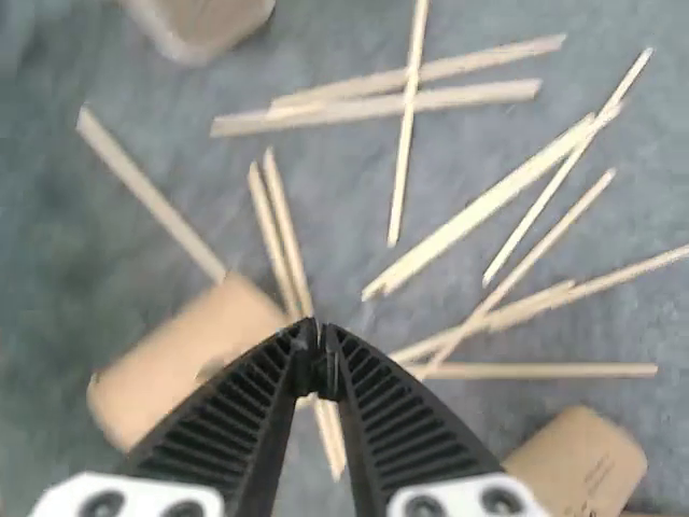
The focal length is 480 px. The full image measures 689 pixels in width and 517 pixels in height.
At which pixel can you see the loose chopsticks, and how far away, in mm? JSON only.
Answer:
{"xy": [452, 97], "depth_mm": 315}

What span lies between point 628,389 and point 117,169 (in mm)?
352

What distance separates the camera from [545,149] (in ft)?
1.065

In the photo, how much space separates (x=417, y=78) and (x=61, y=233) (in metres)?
0.230

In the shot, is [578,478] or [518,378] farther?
[518,378]

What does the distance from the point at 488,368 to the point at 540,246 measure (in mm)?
88

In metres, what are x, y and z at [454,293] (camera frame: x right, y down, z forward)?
(0.064, 0.022, 0.310)

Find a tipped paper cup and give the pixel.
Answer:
(178, 361)

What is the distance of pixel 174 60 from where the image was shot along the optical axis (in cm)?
28.4

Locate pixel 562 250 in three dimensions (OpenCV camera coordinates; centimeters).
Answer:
(13.8, -0.6, 32.5)

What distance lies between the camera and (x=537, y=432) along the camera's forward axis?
31.4 cm

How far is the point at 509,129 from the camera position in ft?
1.051

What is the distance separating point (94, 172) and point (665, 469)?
41.2 centimetres

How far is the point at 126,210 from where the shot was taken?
277 mm

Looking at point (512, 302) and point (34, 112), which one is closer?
point (34, 112)

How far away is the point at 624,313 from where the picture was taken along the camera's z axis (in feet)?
1.085

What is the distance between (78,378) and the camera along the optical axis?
270 mm

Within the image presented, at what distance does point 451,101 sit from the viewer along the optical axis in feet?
1.031

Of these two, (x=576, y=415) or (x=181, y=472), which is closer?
(x=181, y=472)
